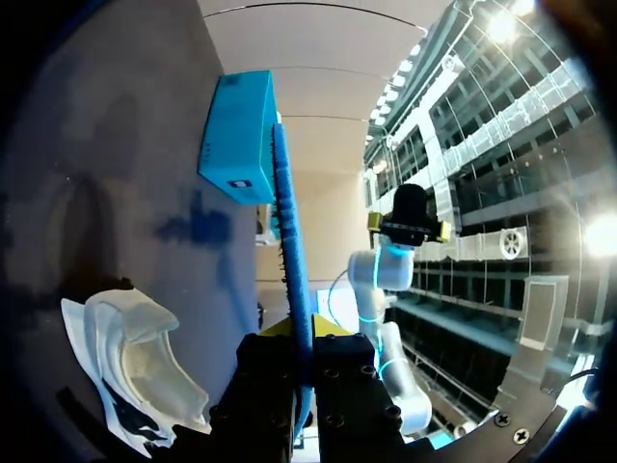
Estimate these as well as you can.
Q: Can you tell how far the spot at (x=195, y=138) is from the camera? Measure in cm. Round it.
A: I'd say 34 cm.
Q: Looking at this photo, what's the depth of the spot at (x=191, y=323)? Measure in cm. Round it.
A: Maybe 34 cm.
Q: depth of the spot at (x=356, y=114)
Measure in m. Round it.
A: 2.11 m or so.
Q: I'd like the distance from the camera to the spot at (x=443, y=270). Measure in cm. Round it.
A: 469 cm.
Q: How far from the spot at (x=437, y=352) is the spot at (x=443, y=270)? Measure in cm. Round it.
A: It comes to 248 cm.
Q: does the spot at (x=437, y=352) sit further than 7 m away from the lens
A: no
